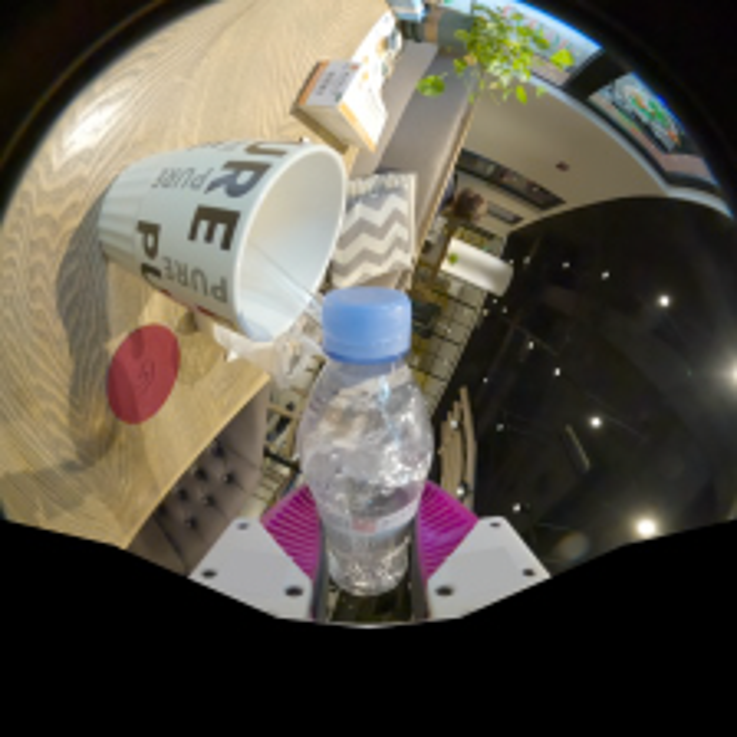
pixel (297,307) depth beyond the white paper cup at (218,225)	0.07 metres
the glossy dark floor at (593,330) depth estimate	2.47 metres
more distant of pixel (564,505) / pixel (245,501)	pixel (564,505)
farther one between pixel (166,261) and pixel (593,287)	pixel (593,287)
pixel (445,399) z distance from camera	6.42 metres
